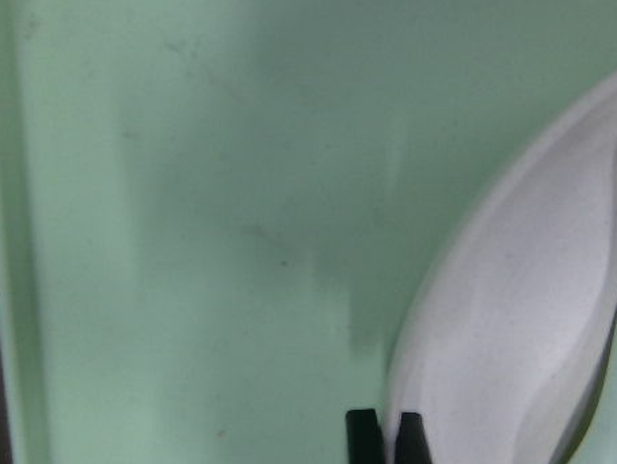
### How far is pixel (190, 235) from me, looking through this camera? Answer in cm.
17.4 centimetres.

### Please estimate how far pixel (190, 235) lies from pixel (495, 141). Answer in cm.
9.4 centimetres.

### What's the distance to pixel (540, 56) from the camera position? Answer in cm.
18.3 centimetres.

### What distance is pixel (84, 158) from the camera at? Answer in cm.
16.1 centimetres.

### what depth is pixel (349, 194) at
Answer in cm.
18.2 centimetres.

